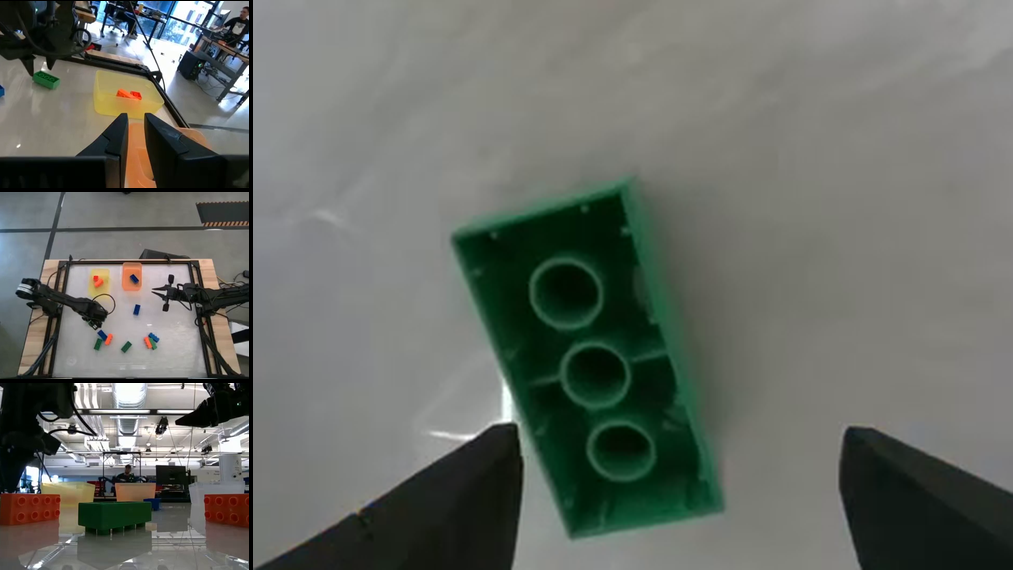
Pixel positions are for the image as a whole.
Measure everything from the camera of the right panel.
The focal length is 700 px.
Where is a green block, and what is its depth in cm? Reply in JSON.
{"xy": [587, 362], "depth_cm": 12.6}
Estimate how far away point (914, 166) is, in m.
0.124
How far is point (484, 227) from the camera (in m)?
0.115
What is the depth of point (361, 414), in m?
0.158
